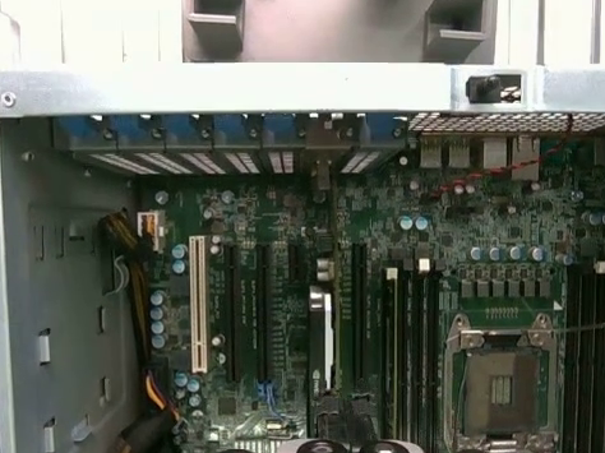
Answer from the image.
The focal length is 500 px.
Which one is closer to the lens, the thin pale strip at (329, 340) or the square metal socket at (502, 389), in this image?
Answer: The thin pale strip.
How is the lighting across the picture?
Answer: The top edge is very bright and washed out, while the inside of the case is darker.
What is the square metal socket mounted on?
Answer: The square metal socket is mounted on the green circuit board.
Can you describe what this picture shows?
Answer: It shows the inside of an open computer case, with a green motherboard, expansion slots, a processor socket and some cables.
